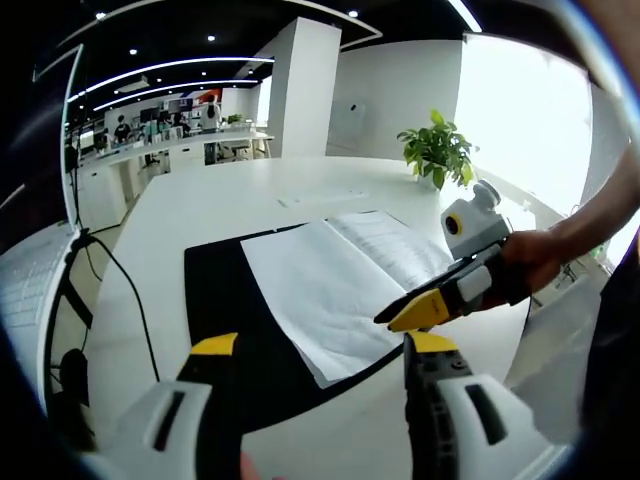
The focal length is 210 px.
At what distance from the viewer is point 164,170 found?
11.389 ft

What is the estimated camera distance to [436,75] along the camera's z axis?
5.982 ft

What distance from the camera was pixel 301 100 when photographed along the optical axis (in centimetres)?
240.9

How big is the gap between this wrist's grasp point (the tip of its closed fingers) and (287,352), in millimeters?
122

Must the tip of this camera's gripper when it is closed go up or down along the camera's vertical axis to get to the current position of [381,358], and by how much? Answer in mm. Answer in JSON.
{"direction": "down", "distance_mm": 79}

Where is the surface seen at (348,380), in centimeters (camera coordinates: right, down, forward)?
(2.7, 14.8, 18.6)

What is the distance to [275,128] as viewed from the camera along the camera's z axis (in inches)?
105.25

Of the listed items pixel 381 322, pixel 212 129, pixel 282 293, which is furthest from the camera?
pixel 212 129

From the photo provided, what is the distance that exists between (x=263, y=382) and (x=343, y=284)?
17.9 cm

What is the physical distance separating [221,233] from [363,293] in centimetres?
29.6

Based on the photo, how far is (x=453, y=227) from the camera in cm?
20.9

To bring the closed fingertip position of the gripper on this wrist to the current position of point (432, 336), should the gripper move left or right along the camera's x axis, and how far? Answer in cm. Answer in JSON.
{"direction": "right", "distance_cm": 5.2}

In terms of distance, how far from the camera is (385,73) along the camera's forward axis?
2.401 m

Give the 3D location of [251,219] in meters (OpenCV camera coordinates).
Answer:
(-0.160, -0.046, 0.453)

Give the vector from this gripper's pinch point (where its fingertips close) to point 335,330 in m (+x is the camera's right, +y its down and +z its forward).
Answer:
(0.012, 0.051, 0.123)

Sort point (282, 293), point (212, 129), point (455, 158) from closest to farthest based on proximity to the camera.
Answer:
point (282, 293)
point (455, 158)
point (212, 129)

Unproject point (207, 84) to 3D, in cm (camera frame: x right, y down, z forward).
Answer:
(-360.6, -485.9, 450.8)

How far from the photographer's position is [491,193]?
0.174 metres

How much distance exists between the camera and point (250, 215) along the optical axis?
47.0 cm

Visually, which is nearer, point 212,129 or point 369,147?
point 369,147

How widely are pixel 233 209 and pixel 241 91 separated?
7095 millimetres

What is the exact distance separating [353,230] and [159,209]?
528mm

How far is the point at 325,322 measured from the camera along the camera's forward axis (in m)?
0.247

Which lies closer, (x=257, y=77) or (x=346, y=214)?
(x=346, y=214)

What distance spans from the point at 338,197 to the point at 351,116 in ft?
10.315

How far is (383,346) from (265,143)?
2757mm

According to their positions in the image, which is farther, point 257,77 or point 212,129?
point 257,77
